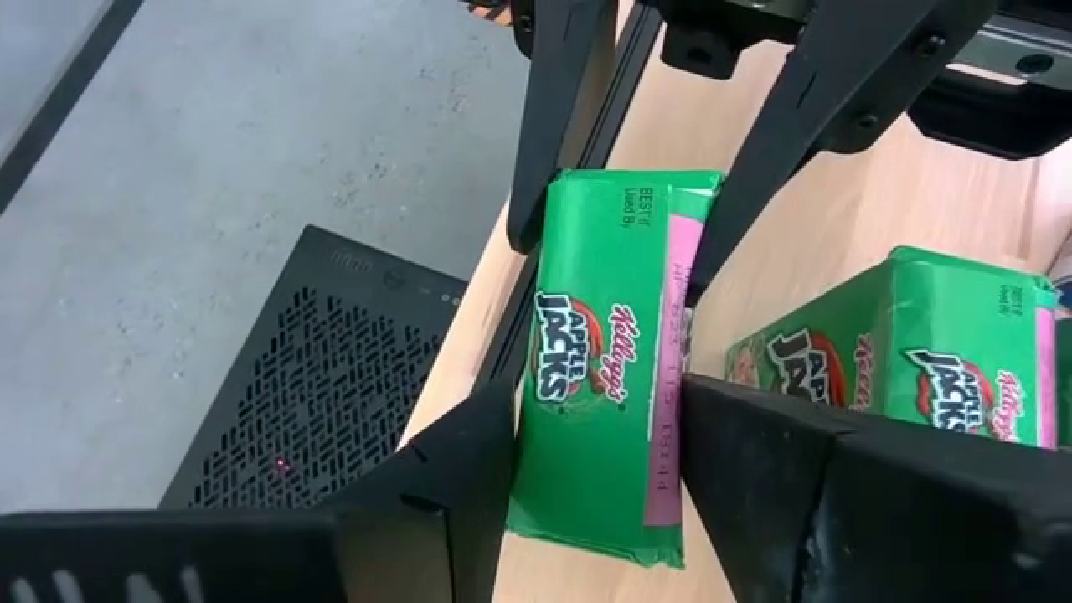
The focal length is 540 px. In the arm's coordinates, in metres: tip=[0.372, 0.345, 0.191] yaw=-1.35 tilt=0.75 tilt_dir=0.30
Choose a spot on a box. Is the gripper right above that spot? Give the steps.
Box: at (605, 362)
Where the gripper would land: (590, 401)
Gap right in the image ≈ 0.002 m
Gap up in the image ≈ 0.004 m
Image right, in the arm's axes = (cos(yaw), sin(yaw)) = (cos(-1.35), sin(-1.35)) = (0.219, -0.976)
Image up, in the arm's axes = (-sin(yaw), cos(yaw)) = (0.976, 0.219)
Move = gap right * image right + gap up * image up = 0.002 * (0.219, -0.976) + 0.004 * (0.976, 0.219) = (0.004, -0.001) m
Target = tip + move = (0.372, 0.345) + (0.004, -0.001) = (0.376, 0.344) m
Distance to move = sqrt(0.004^2 + (-0.001)^2) = 0.004 m
Lined up (within 0.02 m)? 0.004 < 0.02, so yes
